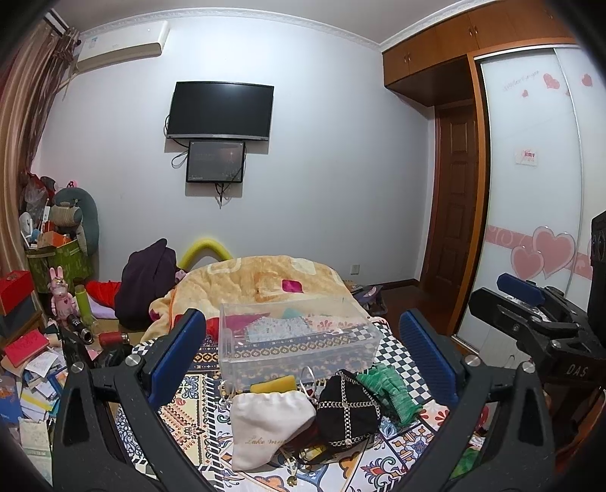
<question>Looking at this photo, what's the depth of the yellow blanket at (261, 280), in m? Digits only.</question>
<answer>0.92</answer>
<question>the camera and point (486, 223) more than 0.9 meters apart? True or false?</question>
<answer>true</answer>
<question>What's the distance from my viewpoint to point (226, 255), in m? Digits only.</question>
<answer>1.66</answer>
<question>Is point (395, 77) farther from the camera than the white drawstring pouch at (264, 424), or is it the other way around?</question>
<answer>point (395, 77)</answer>
